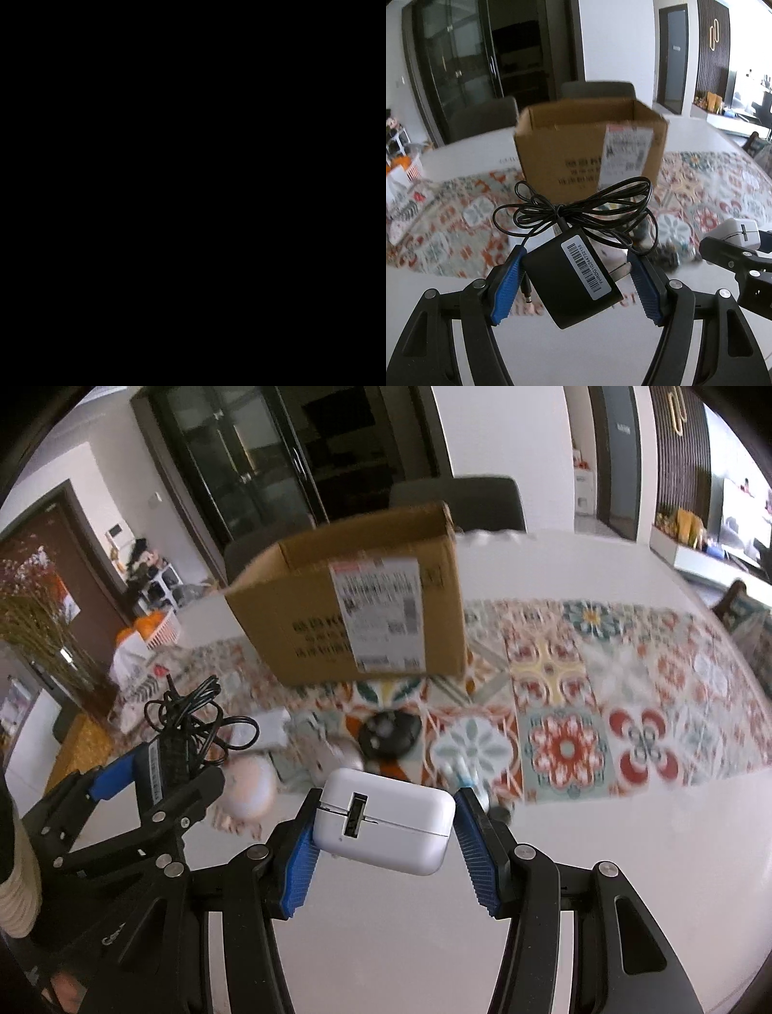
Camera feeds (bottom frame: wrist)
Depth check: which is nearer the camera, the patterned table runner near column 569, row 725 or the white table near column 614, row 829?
The white table
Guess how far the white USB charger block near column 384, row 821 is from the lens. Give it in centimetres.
8.6 cm
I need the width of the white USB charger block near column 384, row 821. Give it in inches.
1.1 in
